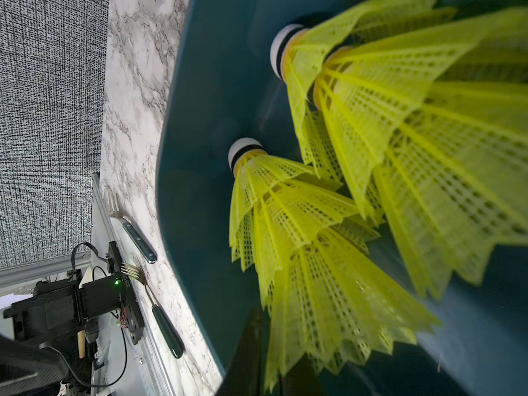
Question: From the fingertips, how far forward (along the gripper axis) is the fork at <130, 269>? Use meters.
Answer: Approximately 0.233 meters.

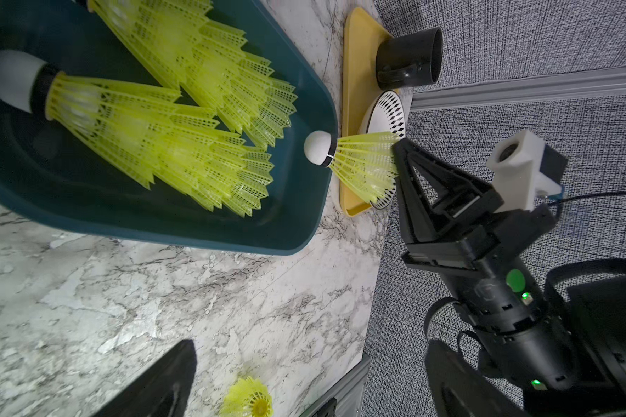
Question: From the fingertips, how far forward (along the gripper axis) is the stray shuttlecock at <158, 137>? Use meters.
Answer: Approximately 0.086 meters.

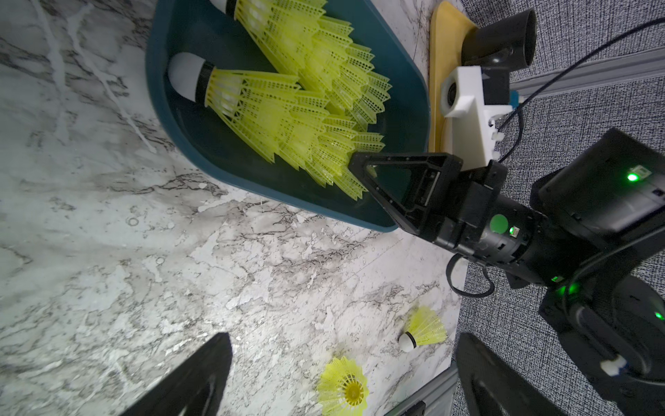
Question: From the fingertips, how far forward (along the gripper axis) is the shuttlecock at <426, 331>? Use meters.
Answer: Approximately 0.206 meters.

